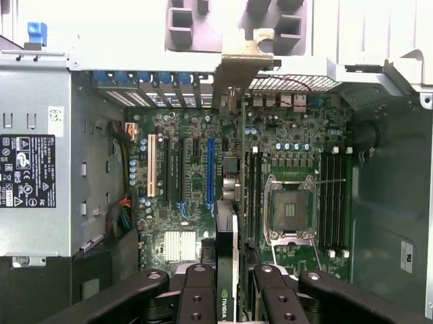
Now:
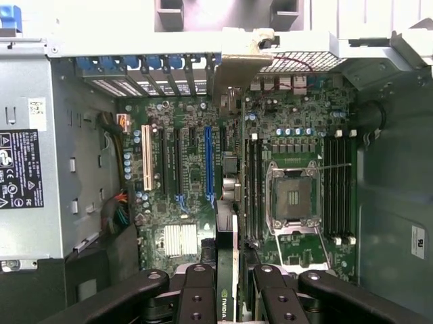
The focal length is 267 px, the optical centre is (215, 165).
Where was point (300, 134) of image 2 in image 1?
[299, 149]
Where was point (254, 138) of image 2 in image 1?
[254, 151]
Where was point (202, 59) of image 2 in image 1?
[209, 76]
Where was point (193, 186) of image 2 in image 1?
[195, 195]
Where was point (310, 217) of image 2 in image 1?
[305, 229]
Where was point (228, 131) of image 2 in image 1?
[230, 144]
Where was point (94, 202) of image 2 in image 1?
[100, 205]
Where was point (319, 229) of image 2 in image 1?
[314, 241]
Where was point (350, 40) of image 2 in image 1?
[346, 66]
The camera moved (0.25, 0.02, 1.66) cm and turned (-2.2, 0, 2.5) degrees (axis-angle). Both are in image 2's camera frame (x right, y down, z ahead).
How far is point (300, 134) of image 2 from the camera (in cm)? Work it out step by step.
In image 1: (299, 149)
Lens distortion: small
Without the rotation = (299, 149) rotated by (2.2, 0, -2.5) degrees = (298, 135)
Shift in x = 298 - 300 = -2 px, too small to triangulate
Estimated depth ≈ 36.5 cm
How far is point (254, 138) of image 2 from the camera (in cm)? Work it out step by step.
In image 1: (254, 151)
Lens distortion: small
Without the rotation = (254, 151) rotated by (2.2, 0, -2.5) degrees = (253, 139)
Shift in x = 253 - 254 = -1 px, too small to triangulate
Estimated depth ≈ 34.6 cm
